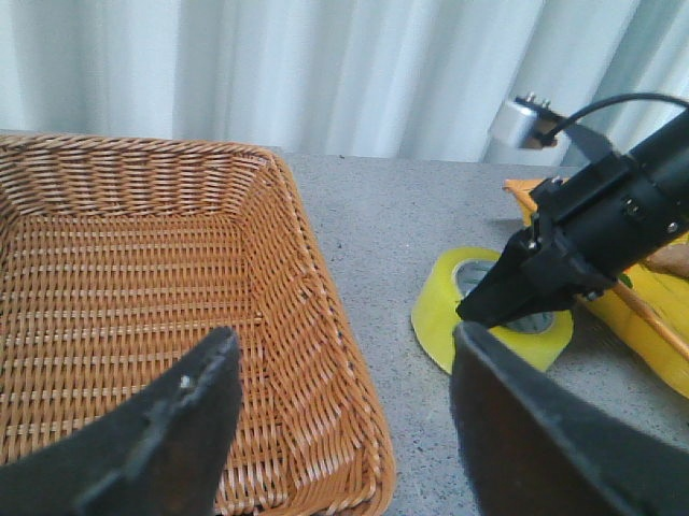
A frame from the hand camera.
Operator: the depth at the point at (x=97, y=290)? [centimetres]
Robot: Relative to the camera, the point at (x=97, y=290) sits at a depth of 36.2 centimetres.
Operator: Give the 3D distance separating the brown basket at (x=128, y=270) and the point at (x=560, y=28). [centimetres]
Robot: The straight-line distance between the brown basket at (x=128, y=270) and the point at (x=560, y=28) is 57.2 centimetres.
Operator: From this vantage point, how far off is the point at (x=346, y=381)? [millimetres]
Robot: The point at (x=346, y=381) sits 283 millimetres from the camera.
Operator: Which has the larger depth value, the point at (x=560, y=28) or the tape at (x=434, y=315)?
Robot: Ranking the point at (x=560, y=28) and the tape at (x=434, y=315) by depth, the farther comes out as the point at (x=560, y=28).
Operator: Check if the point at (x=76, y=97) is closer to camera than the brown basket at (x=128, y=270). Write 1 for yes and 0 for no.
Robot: 0
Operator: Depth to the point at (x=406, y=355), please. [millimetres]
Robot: In this image, the depth of the point at (x=406, y=355) is roughly 394 millimetres.
